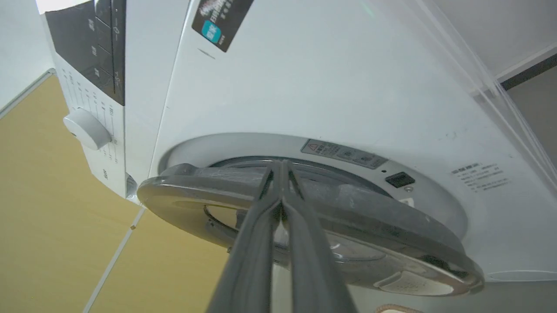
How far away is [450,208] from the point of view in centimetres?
21.9

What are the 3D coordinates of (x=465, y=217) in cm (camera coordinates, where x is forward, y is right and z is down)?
(22.4, 20.4, 6.9)

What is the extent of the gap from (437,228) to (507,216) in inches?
4.47

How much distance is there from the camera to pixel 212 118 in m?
0.21

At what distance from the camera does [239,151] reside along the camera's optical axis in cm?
23.7

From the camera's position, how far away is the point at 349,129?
173 mm

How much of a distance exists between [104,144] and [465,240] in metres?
0.49

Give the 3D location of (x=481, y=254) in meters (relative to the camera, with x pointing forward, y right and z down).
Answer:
(0.290, 0.291, 0.145)

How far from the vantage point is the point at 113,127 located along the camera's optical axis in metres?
0.28

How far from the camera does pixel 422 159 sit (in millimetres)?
176

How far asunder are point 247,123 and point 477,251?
0.35m

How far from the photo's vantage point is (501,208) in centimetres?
20.1

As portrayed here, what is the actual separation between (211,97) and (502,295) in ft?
2.20

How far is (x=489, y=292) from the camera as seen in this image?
16.87 inches
